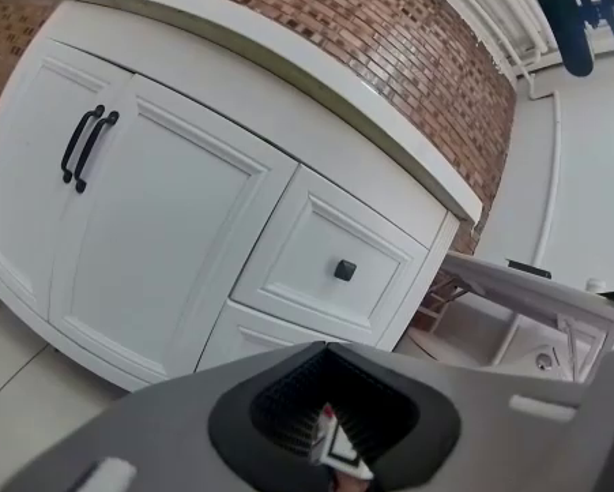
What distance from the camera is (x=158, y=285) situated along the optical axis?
276mm

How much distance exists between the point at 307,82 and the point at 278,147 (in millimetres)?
105

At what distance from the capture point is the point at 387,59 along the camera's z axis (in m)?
0.729

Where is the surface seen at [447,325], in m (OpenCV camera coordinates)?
(0.795, 0.460, 0.989)

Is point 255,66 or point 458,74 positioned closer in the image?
point 255,66

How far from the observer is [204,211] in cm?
27.4

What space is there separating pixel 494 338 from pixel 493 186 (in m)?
0.966

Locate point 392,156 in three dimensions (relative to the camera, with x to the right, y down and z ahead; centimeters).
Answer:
(14.4, -15.3, 31.3)

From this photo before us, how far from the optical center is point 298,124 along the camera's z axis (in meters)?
0.277

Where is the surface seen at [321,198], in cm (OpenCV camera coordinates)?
(2.2, -7.2, 30.5)

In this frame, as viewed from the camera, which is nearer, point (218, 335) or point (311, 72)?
point (311, 72)

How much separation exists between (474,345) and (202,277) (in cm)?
126.4

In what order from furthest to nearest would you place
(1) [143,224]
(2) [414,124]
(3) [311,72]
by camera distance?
(2) [414,124] > (1) [143,224] > (3) [311,72]

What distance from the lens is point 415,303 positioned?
0.387m

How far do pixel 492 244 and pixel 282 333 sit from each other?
4.422 ft

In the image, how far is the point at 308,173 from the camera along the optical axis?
0.293 metres

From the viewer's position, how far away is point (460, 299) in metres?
0.993

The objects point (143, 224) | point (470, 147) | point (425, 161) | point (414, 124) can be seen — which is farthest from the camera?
point (470, 147)

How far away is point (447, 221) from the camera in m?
0.370

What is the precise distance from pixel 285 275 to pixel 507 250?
134.4cm

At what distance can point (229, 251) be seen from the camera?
290 millimetres

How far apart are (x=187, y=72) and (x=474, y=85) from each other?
1.608m

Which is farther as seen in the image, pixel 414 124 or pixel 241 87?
pixel 414 124
